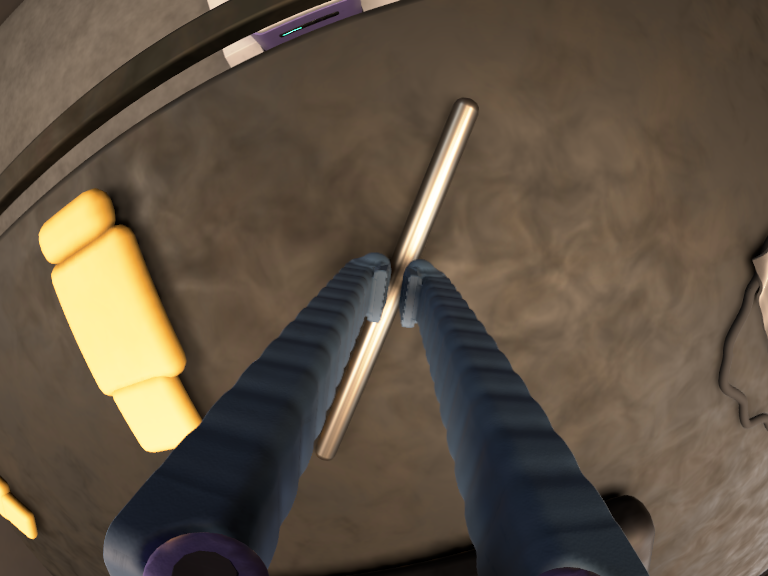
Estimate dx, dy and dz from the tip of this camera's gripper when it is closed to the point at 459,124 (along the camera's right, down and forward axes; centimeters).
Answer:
(5.0, -12.7, -1.9)

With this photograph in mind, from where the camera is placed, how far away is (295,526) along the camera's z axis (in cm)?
41.1

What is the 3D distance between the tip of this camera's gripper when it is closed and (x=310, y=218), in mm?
95

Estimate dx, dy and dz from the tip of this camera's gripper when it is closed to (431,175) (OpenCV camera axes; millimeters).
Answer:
(29, -88, -7)

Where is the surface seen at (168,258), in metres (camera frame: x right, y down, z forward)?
(-0.206, -0.028, 0.337)

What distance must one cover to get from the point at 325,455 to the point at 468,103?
0.340 meters

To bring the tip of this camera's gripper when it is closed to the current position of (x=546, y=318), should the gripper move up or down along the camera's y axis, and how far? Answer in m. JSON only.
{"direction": "down", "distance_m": 0.028}

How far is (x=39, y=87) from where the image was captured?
3.316 feet

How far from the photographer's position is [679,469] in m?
0.386

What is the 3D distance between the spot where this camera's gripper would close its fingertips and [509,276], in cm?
10.6

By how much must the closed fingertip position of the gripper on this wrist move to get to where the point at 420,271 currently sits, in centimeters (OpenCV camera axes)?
(1.8, -1.2, -1.8)

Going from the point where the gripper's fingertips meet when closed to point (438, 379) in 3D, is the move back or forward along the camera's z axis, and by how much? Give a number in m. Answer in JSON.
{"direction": "back", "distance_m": 0.135}

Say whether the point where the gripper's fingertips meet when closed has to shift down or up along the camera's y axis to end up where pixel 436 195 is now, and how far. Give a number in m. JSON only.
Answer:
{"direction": "up", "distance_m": 0.072}

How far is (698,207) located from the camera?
31.0cm

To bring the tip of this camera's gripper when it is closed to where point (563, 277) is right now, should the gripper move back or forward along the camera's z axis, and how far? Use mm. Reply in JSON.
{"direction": "forward", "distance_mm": 29}

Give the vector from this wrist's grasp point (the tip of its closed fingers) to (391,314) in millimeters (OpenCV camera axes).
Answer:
(-2, 22, 20)

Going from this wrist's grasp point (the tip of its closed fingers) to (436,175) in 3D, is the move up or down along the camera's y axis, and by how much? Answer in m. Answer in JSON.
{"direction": "up", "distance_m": 0.087}

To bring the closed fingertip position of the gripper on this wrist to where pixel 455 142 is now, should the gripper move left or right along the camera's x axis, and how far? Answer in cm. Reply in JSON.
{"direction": "right", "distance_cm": 4.7}
